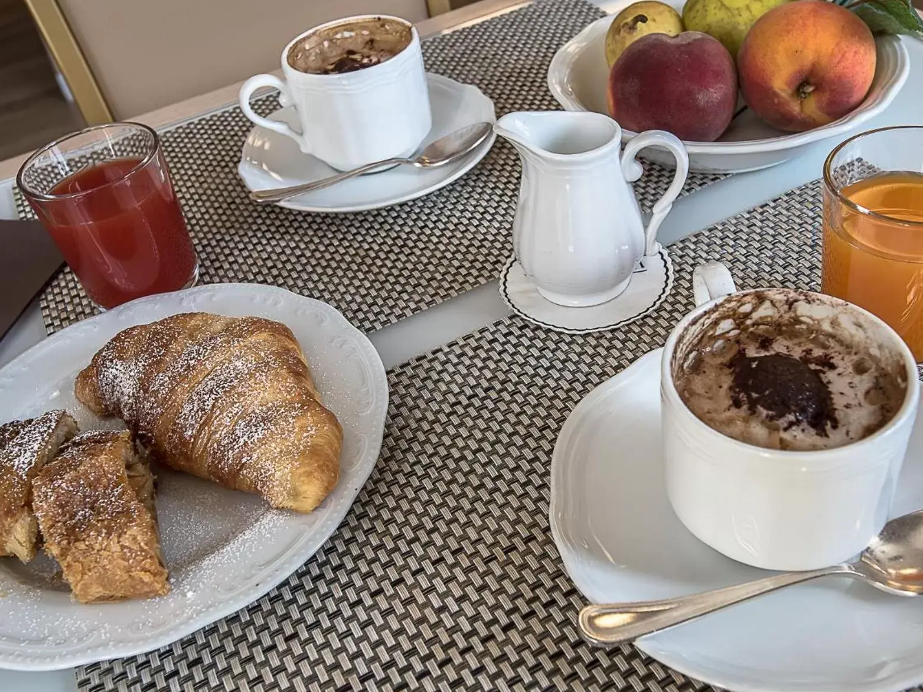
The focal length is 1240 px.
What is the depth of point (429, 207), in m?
0.665
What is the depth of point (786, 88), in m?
0.618
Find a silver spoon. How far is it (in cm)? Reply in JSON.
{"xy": [881, 565], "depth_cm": 41.1}
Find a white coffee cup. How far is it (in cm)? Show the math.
Position in the image: (771, 479)
Endpoints: (698, 268), (829, 563)
Span in pixels = √((829 − 698)² + (563 − 268)²) = 323 px
True span ≈ 10.5 cm
Depth = focal length × true span ÷ span in pixels = 1240 × 10.5 ÷ 323 = 40.3 cm
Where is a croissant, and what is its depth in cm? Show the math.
Position in the image: (221, 405)
Endpoints: (102, 349), (339, 460)
Span in pixels = √((339 − 102)² + (460 − 349)²) = 262 px
True span ≈ 10.8 cm
Depth = focal length × true span ÷ span in pixels = 1240 × 10.8 ÷ 262 = 51.1 cm
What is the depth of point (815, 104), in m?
0.623
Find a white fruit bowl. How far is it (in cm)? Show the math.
Position in the image: (746, 128)
Endpoints: (546, 81), (887, 106)
Span in pixels = √((887 − 546)² + (106 − 81)²) = 342 px
True span ≈ 17.8 cm
Depth = focal length × true span ÷ span in pixels = 1240 × 17.8 ÷ 342 = 64.5 cm
